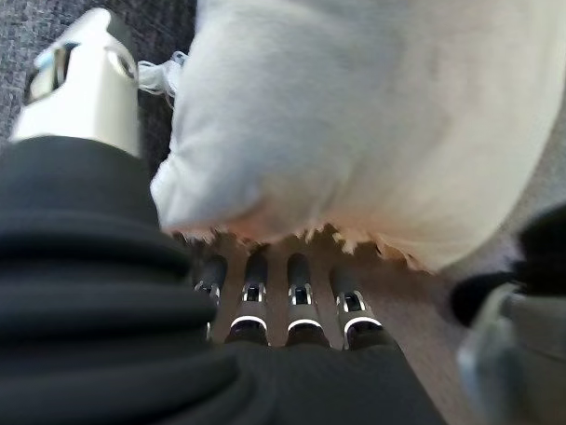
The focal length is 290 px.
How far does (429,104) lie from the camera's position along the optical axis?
167 millimetres

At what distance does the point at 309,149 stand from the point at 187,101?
6.2 cm

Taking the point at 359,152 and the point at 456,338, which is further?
the point at 456,338

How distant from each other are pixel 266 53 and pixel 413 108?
0.288 ft

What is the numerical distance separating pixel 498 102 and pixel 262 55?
5.91 inches

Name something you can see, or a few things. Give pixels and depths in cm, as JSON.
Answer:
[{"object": "cushion", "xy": [363, 133], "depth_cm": 15.5}]

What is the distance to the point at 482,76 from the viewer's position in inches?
6.87

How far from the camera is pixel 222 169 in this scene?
13.4 centimetres

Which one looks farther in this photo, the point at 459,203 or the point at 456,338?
the point at 456,338

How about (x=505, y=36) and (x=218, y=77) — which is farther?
(x=505, y=36)

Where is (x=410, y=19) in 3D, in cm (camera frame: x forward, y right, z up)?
(14.5, 6.1, 9.4)

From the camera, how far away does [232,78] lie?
0.126m

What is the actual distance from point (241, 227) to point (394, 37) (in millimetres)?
120

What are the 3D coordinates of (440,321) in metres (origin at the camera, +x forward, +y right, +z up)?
(0.369, 0.185, -0.128)

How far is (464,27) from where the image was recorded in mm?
161

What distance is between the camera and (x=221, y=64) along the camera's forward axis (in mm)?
126

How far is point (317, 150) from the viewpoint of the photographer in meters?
0.144

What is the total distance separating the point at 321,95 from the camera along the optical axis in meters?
0.139
